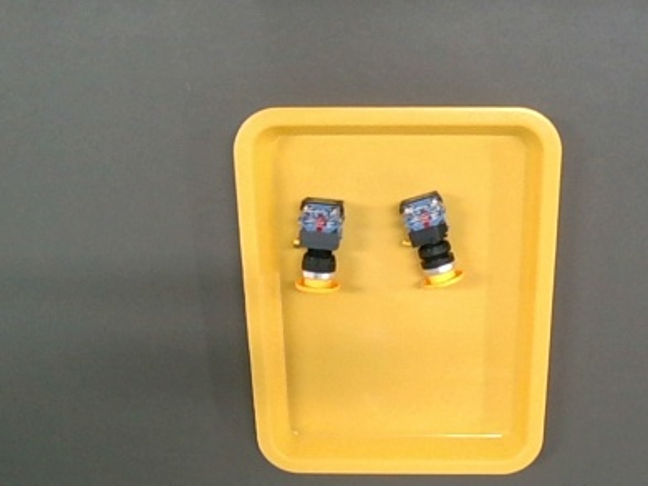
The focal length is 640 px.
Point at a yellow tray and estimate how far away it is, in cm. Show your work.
Location: (388, 375)
Edge pixels: (398, 108), (398, 471)
Size in pixels = 471 − 108 = 363 px
Actual size ≈ 33.3 cm
Depth = focal length × actual size ÷ size in pixels = 640 × 33.3 ÷ 363 = 58.7 cm
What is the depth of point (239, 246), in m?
0.578
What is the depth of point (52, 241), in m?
0.581
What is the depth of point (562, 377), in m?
0.605
